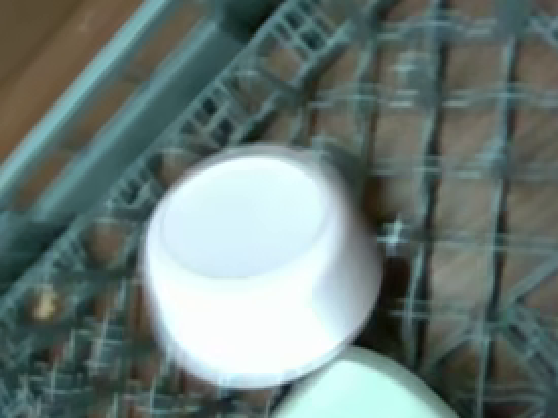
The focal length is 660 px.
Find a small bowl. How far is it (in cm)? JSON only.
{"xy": [262, 262], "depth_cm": 29.2}
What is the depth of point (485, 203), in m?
0.35
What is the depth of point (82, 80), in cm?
33.9
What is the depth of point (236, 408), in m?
0.41
